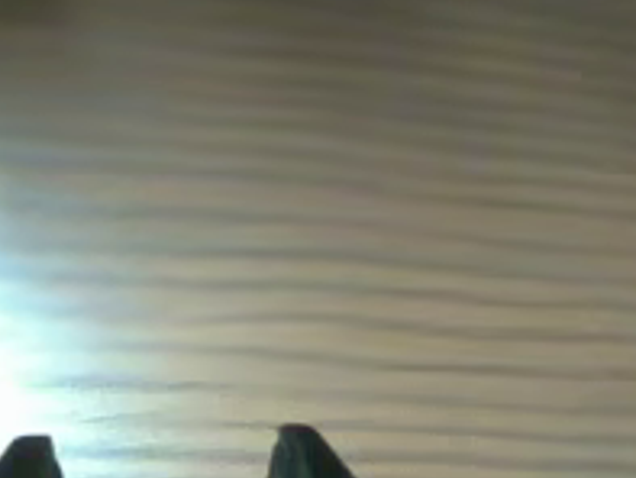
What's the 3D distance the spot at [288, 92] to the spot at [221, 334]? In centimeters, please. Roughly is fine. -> 4 cm.
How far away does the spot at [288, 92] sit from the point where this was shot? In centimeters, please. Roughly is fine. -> 15 cm.
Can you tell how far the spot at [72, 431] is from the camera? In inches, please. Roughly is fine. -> 6 in.
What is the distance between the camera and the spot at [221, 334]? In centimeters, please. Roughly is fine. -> 16 cm.
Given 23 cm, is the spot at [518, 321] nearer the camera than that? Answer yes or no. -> Yes.
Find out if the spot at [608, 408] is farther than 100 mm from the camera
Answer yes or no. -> Yes.
